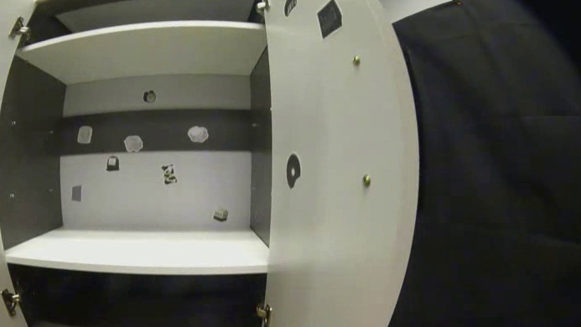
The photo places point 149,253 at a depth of 14.3 in.
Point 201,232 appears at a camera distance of 21.7 in.
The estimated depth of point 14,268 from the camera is 9.6 in.
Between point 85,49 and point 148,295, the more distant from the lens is point 148,295.
